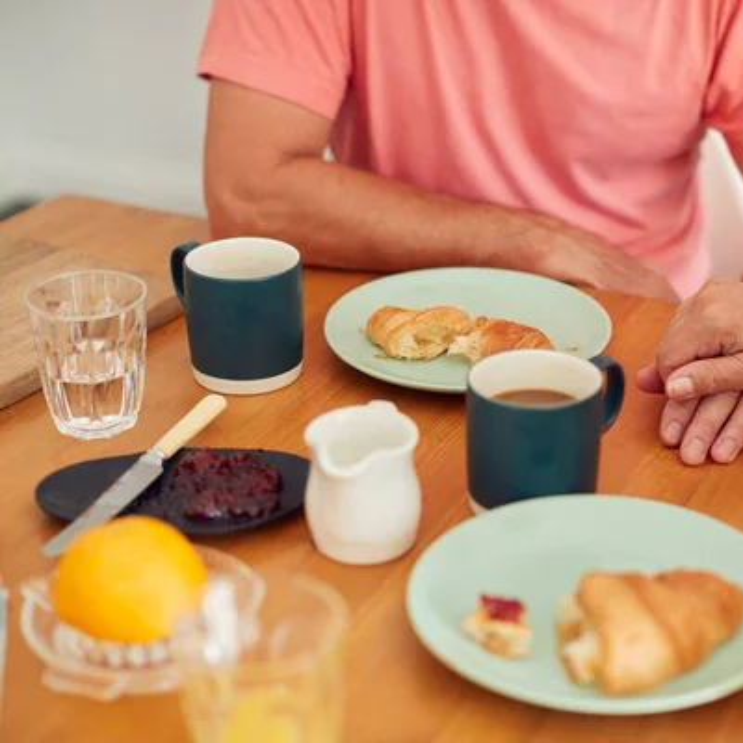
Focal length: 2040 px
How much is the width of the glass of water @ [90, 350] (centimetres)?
About 6.9 cm, judging by the image.
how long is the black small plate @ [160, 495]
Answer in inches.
I'd say 6.2 in.
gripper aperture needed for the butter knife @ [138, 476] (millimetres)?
Maybe 15 mm.
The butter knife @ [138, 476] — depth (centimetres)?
Looks like 120.5 cm.
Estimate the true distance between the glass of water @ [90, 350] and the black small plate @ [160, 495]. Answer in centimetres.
Around 14.5 cm, point to point.
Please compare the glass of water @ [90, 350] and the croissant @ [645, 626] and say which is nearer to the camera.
The closer one is the croissant.
